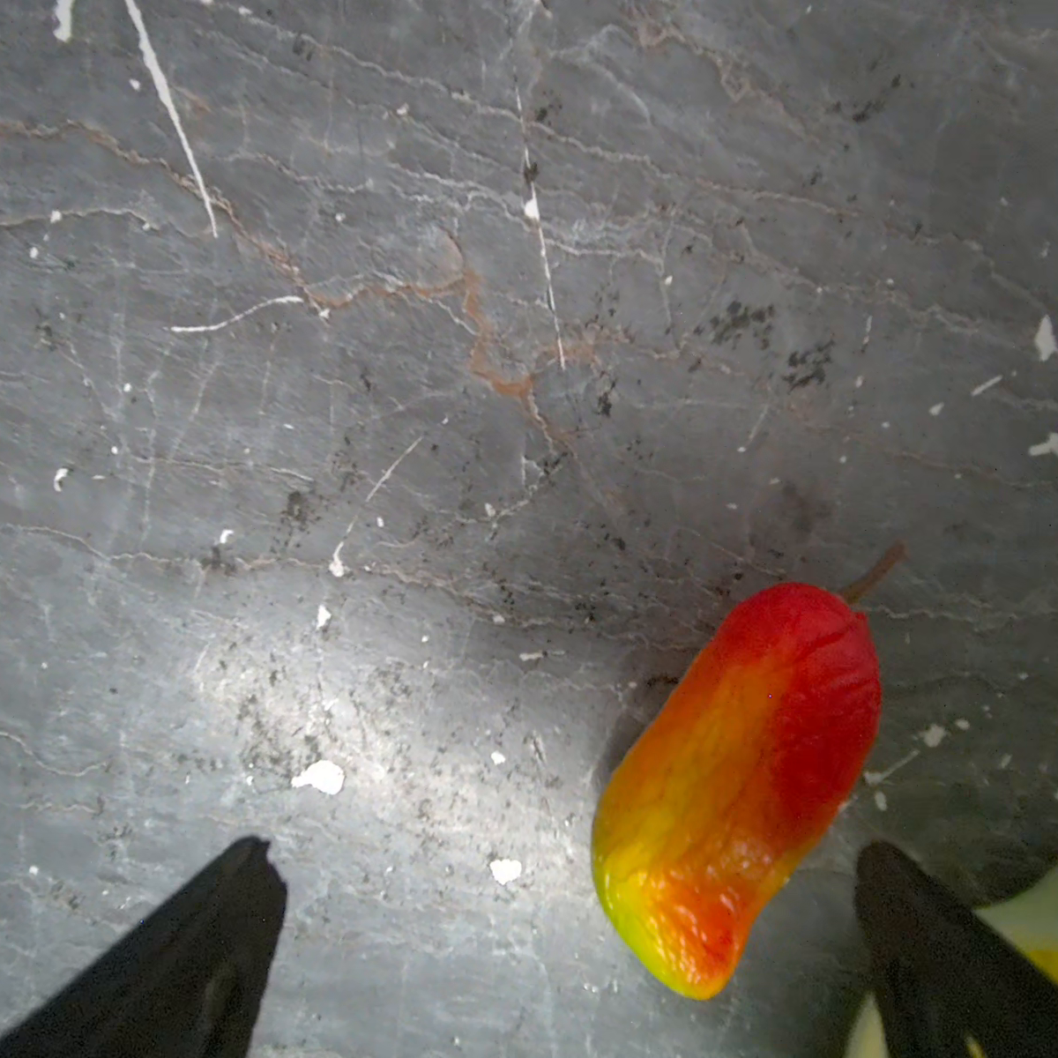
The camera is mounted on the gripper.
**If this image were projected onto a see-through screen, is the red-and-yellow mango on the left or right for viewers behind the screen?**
left

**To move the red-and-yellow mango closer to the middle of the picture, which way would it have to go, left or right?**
left

